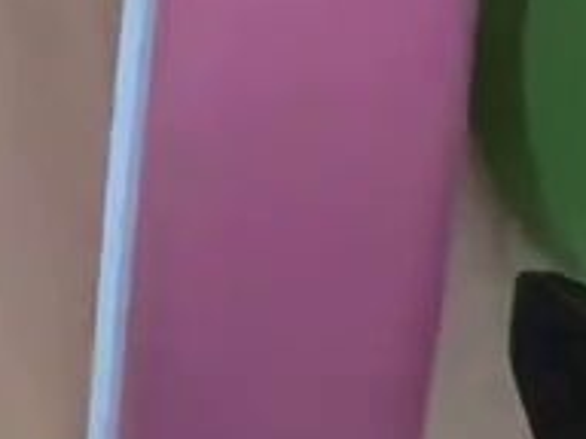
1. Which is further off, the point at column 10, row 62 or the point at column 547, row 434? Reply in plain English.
Probably the point at column 10, row 62.
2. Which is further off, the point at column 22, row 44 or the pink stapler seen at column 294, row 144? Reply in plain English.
Probably the point at column 22, row 44.
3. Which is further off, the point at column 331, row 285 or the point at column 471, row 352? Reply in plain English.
Probably the point at column 471, row 352.
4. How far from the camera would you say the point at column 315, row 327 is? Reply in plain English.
Roughly 10.2 cm from the viewpoint.
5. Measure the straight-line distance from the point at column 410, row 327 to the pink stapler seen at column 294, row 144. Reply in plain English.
Approximately 2.2 cm.
